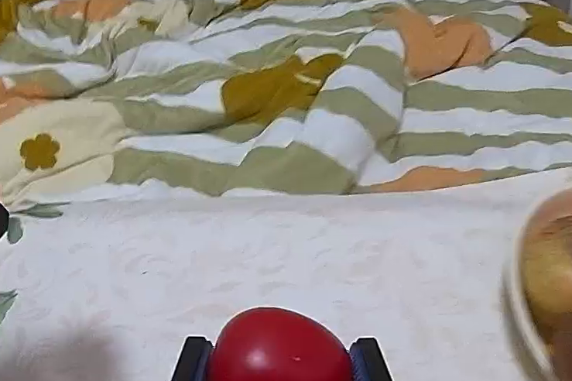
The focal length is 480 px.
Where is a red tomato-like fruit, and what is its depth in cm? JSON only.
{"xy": [278, 370], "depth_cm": 10.4}
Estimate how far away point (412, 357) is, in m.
0.272
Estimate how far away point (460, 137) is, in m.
0.675
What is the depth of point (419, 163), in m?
0.629
